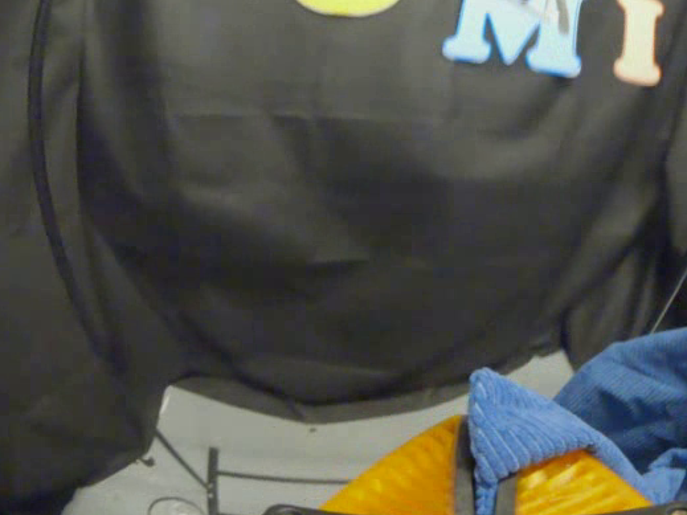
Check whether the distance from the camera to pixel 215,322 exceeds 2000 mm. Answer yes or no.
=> No.
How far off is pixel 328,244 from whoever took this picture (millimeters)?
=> 1032 mm.
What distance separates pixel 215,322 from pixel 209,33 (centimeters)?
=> 83.4 cm.
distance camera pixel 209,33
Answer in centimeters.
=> 75.1 cm.
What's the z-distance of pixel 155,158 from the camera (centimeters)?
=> 89.2 cm.
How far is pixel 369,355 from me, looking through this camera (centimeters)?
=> 126.3 cm.
